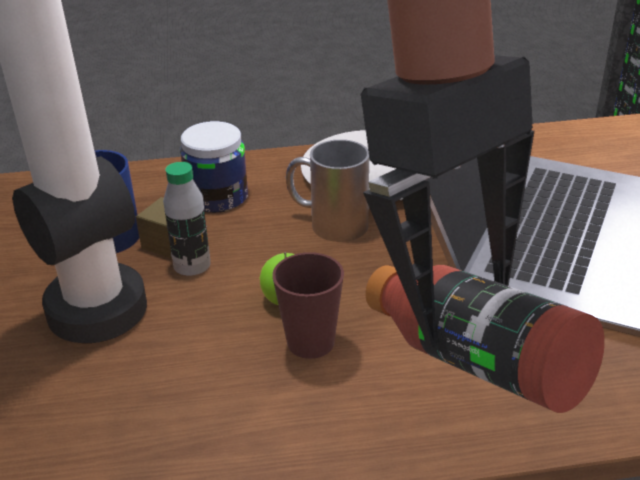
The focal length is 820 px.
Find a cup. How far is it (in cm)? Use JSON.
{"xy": [309, 310], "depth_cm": 83.1}
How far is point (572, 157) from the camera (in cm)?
121.8
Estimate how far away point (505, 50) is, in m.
3.558
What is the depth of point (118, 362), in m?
0.883
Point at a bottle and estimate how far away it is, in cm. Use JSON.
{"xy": [186, 221], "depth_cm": 96.0}
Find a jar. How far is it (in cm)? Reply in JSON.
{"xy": [216, 164], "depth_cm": 106.8}
